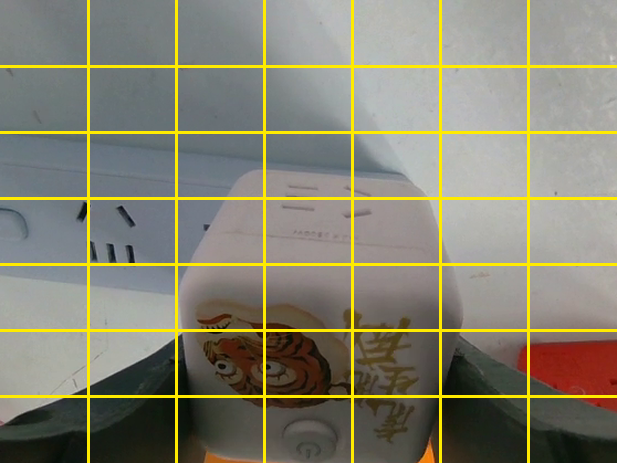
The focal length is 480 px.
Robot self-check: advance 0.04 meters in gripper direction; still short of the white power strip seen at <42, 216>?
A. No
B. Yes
A.
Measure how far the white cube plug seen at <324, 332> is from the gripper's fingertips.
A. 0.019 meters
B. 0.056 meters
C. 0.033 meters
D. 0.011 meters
B.
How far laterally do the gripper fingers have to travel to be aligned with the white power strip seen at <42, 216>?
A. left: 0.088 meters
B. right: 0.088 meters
A.
